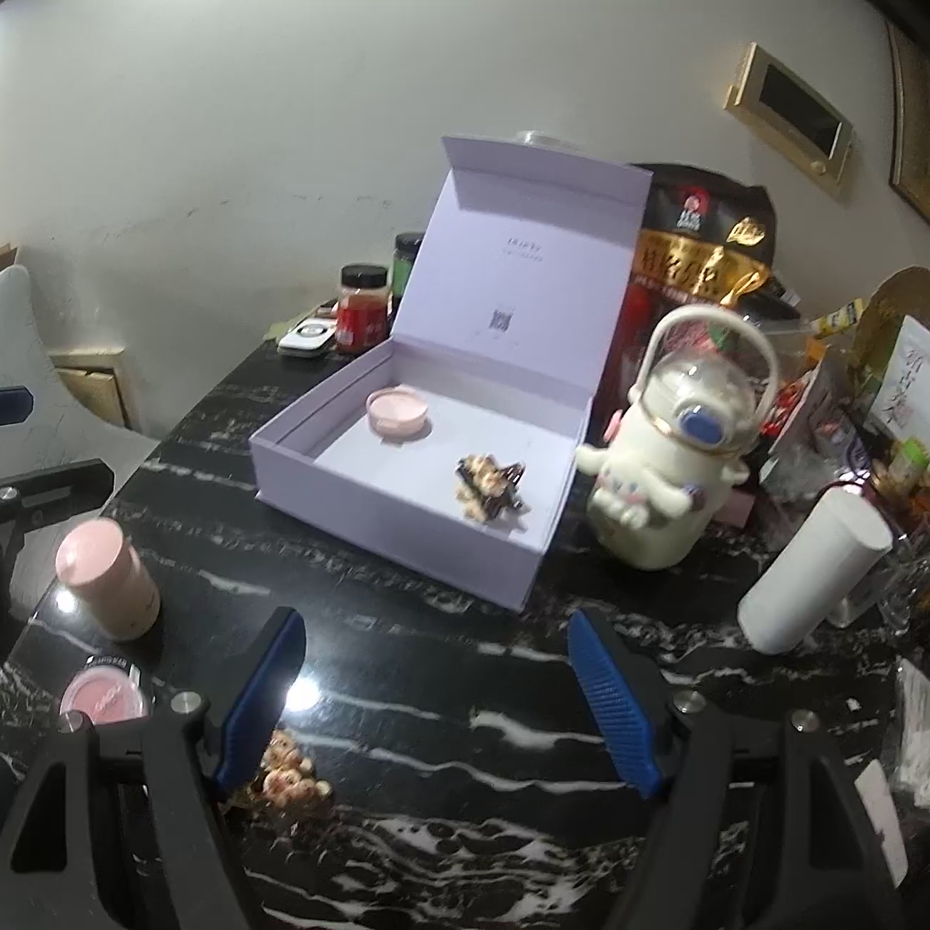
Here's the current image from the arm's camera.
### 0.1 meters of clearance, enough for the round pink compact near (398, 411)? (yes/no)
Yes

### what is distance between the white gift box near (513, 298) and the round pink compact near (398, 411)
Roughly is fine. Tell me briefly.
Estimated: 0.17 meters.

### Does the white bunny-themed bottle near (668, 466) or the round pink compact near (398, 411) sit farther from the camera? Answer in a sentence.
The round pink compact is farther.

